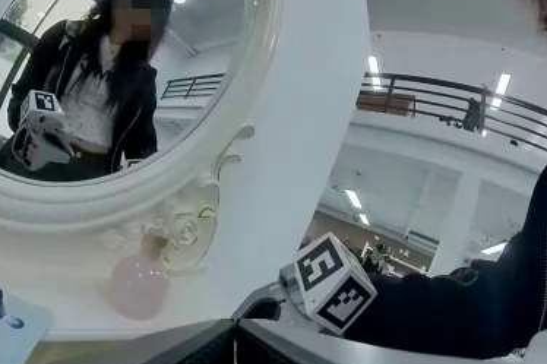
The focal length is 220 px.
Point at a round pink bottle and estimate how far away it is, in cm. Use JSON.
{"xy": [136, 287], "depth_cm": 23.7}
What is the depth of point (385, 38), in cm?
331.4
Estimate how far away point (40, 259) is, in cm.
20.9
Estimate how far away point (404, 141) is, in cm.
229.1
